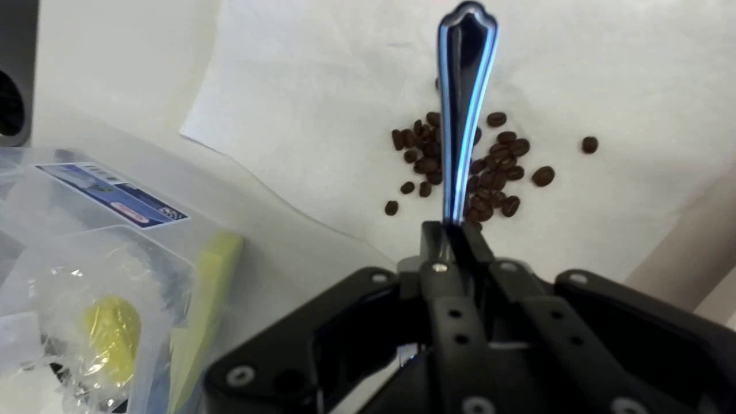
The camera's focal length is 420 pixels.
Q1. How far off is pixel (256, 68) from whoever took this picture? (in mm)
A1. Approximately 258 mm.

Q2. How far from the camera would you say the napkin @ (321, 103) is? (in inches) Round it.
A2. I'd say 10 in.

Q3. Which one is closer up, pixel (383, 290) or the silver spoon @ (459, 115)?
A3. Should be pixel (383, 290).

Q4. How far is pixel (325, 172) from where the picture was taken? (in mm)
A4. Roughly 263 mm.

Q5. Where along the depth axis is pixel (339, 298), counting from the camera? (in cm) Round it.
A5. Its depth is about 11 cm.

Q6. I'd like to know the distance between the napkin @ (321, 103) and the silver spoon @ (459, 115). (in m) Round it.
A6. Roughly 0.12 m.

